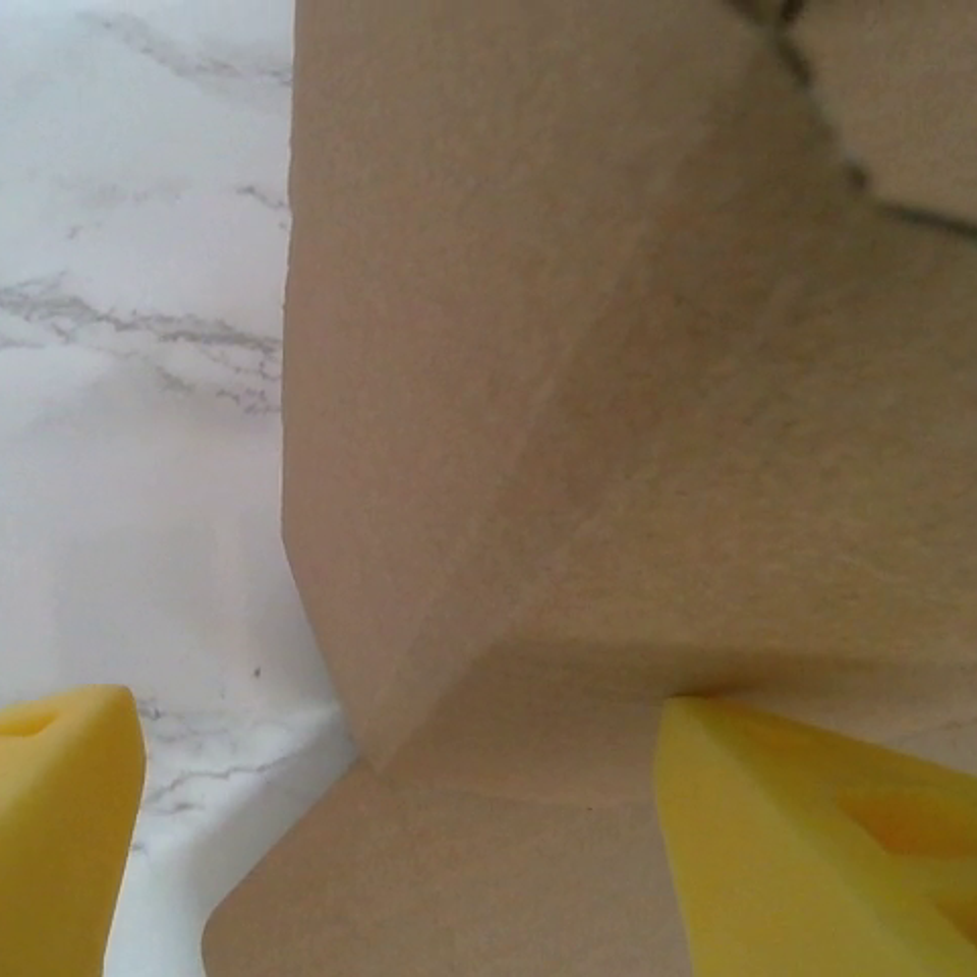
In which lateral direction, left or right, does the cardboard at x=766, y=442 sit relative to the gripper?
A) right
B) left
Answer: A
